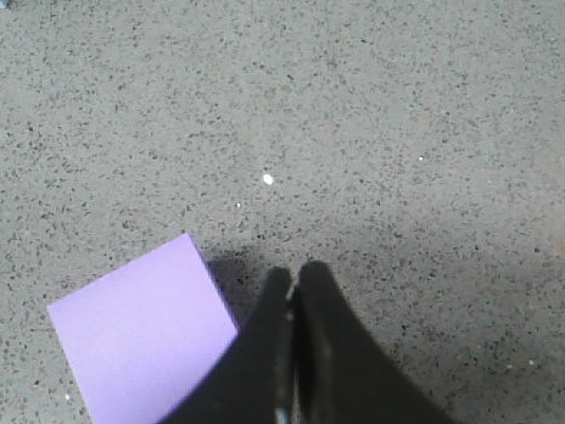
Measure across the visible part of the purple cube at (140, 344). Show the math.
Physical span ≈ 6.1 cm
Edges: (75, 379), (223, 302)
Span in the image = √((223 − 75)² + (379 − 302)²) = 167 px
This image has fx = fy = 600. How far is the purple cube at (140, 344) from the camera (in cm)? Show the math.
Depth = focal length × physical span / span in the image = 600 × 6.1 / 167 = 21.9 cm
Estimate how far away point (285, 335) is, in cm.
8.8
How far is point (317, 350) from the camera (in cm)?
8.5
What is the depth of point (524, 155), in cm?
32.7
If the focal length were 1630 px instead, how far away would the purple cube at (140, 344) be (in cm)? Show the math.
Depth = focal length × physical span / span in the image = 1630 × 6.1 / 167 = 59.5 cm
